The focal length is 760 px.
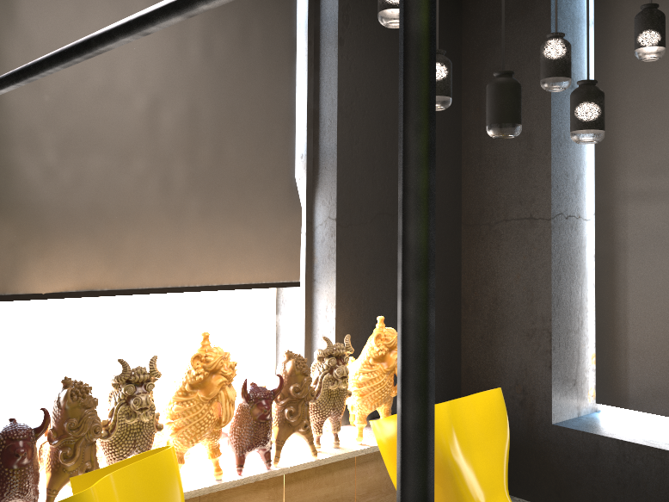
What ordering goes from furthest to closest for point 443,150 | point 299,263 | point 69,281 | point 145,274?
point 443,150 > point 299,263 > point 145,274 > point 69,281

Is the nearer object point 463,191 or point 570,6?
point 570,6

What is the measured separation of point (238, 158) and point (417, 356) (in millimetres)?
3983

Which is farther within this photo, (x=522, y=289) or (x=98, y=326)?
(x=522, y=289)

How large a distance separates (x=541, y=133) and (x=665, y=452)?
1898mm

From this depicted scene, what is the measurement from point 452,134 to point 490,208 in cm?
55

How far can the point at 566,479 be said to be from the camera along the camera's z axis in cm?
451

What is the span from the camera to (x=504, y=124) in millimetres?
23260

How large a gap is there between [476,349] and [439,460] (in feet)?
5.90

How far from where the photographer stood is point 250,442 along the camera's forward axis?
3442 mm

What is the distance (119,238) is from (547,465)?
2812 mm

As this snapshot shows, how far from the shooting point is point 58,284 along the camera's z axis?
11.5 feet

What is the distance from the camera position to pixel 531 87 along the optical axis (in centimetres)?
463

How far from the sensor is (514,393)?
4.77 meters

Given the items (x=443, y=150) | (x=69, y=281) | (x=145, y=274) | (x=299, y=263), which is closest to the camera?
(x=69, y=281)

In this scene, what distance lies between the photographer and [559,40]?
3046mm

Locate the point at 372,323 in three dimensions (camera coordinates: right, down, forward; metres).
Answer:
(0.23, 0.42, 4.54)

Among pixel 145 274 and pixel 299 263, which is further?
pixel 299 263

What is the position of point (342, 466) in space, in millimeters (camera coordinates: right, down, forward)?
(40, 1069, 3871)

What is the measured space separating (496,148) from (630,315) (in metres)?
1.30

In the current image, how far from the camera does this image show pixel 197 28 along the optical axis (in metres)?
3.95

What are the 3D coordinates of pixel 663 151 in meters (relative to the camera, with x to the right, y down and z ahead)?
(1.93, -0.58, 4.46)

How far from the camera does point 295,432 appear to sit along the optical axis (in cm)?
366
